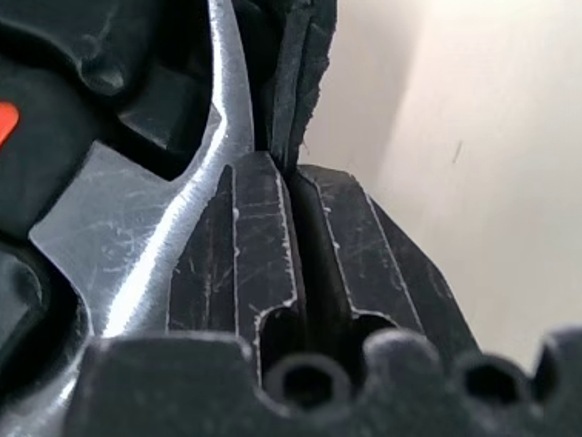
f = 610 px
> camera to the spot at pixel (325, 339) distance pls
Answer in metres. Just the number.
0.069
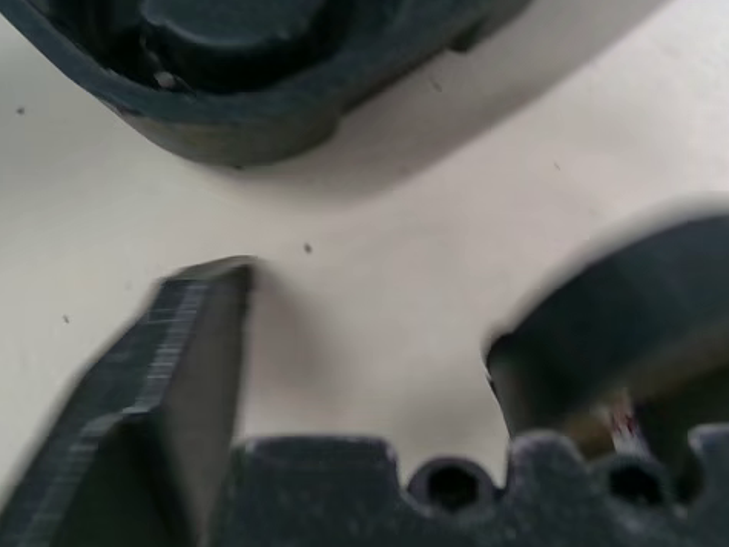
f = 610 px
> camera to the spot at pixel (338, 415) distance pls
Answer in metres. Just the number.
0.101
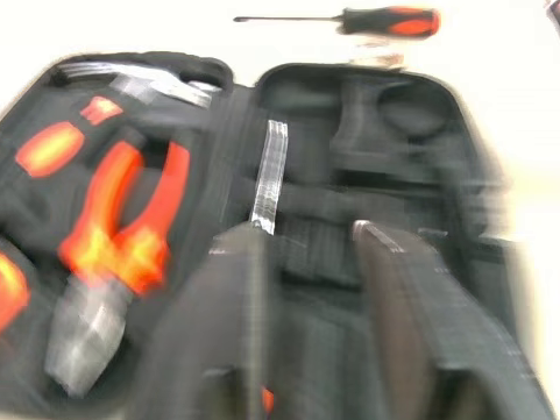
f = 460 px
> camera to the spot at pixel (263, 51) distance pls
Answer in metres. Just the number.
0.348
